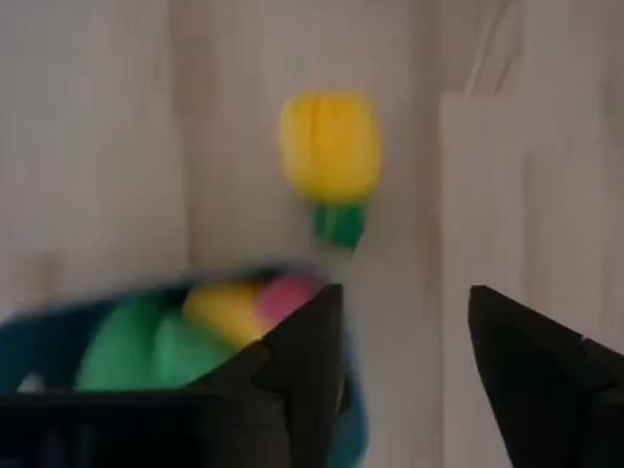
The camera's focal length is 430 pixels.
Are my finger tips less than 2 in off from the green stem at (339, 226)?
No

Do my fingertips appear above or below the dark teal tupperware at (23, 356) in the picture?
Above

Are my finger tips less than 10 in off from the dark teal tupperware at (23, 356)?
Yes

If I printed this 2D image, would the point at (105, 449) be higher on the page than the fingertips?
No

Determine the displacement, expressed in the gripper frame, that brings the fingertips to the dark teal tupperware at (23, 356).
Left: 6.4 in, down: 2.3 in and forward: 2.3 in

